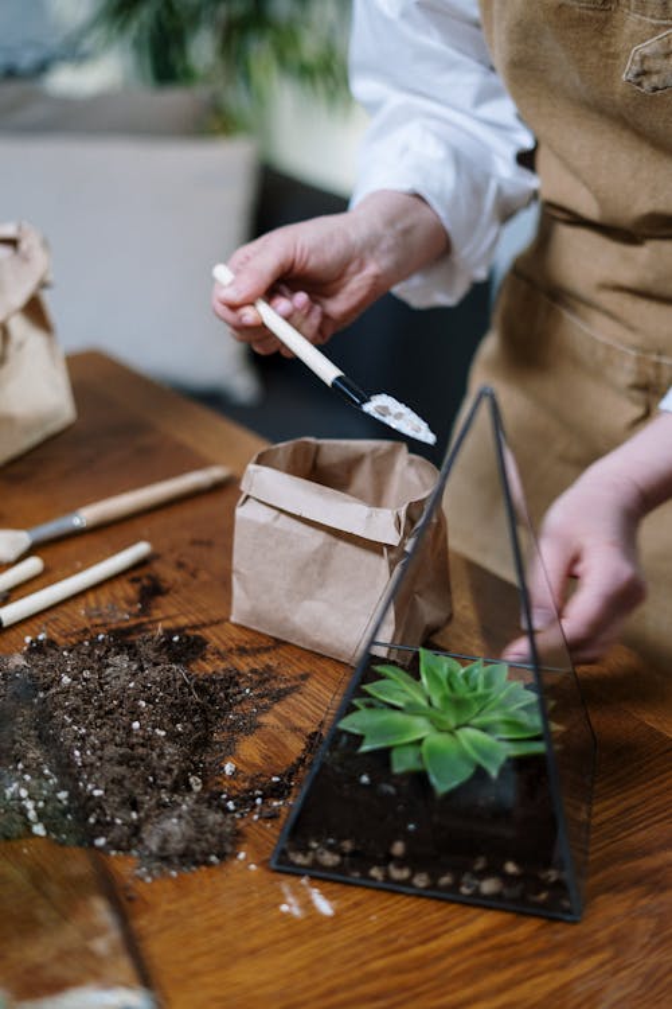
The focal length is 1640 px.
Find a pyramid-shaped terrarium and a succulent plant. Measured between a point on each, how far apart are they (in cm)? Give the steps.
Pyramid-shaped terrarium: pixel (461, 724), depth: about 76.1 cm
Succulent plant: pixel (446, 719), depth: about 76.4 cm
Offset in the image plane: about 0.7 cm
Depth offset = 76.4 - 76.1 = 0.3 cm
Straight-line distance = sqrt(offset in the image plane^2 + depth offset^2) = sqrt(0.7^2 + 0.3^2) = 0.8 cm
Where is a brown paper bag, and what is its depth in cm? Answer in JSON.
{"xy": [336, 544], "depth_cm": 89.4}
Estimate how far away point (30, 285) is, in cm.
115.6
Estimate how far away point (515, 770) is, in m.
0.745
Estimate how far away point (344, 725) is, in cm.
77.2
